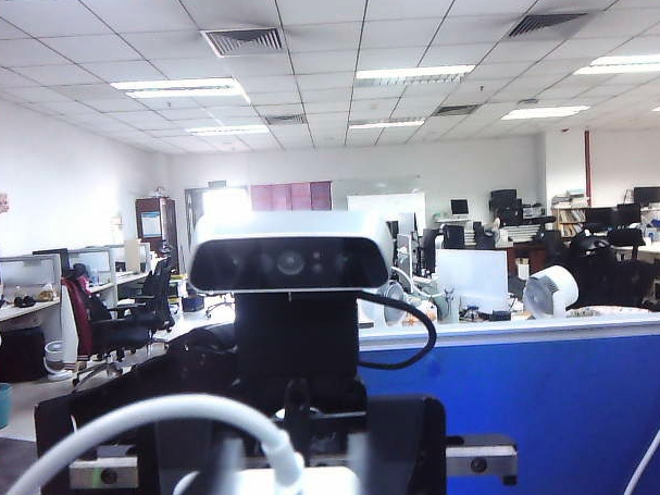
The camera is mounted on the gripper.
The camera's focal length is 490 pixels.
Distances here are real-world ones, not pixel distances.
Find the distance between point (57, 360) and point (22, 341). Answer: About 0.9 ft
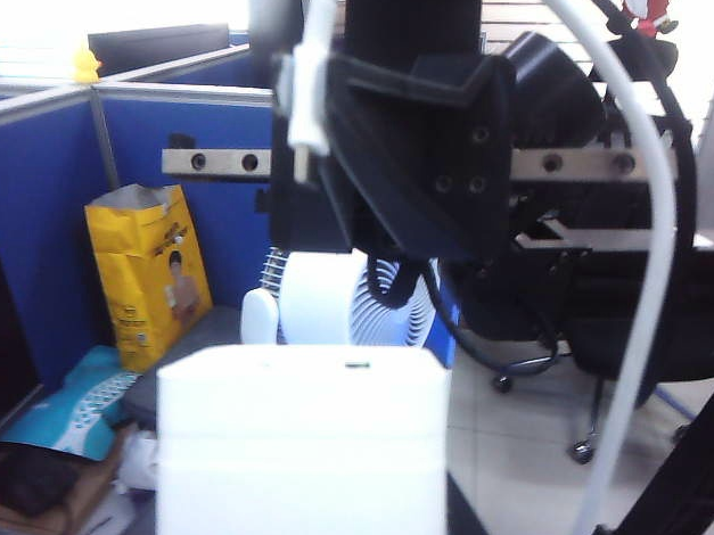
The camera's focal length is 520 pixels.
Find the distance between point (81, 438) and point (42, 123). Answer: About 1.5 ft
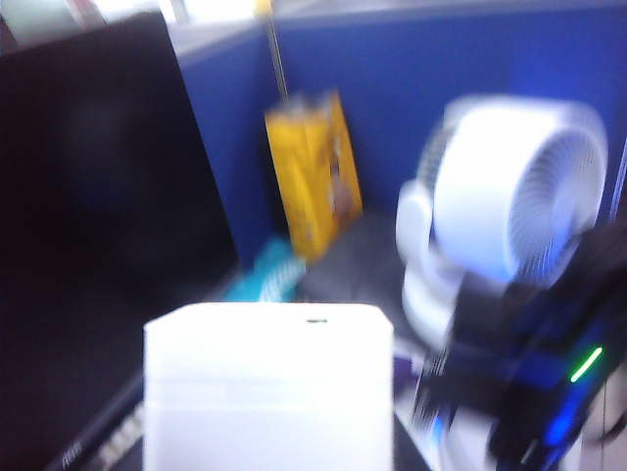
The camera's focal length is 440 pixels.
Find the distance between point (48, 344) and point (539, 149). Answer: About 1.7 ft
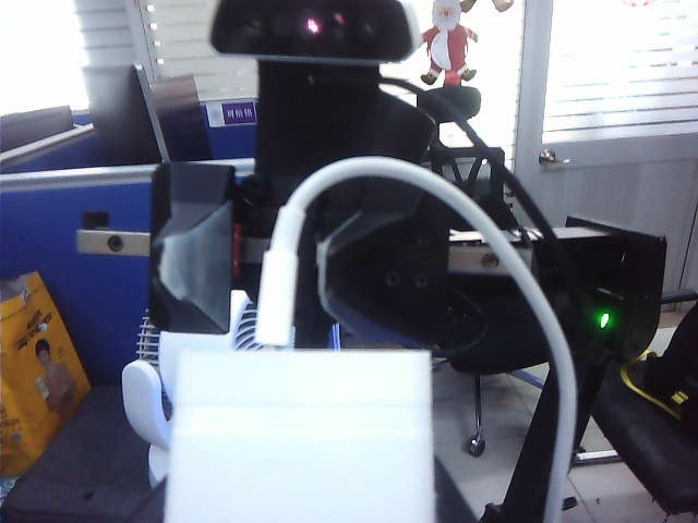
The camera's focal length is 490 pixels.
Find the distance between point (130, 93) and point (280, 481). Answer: About 2.9 ft
